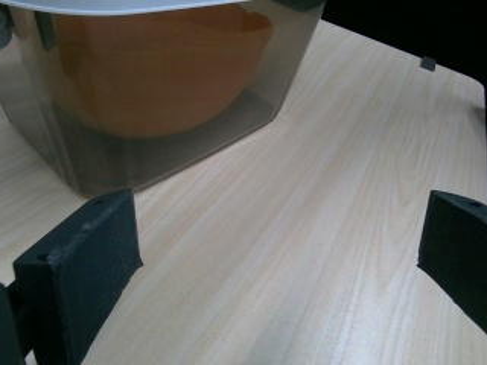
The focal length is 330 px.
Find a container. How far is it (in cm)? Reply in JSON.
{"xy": [134, 90], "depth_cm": 16.0}
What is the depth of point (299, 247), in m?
0.211
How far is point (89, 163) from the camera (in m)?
0.178
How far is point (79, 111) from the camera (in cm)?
15.2
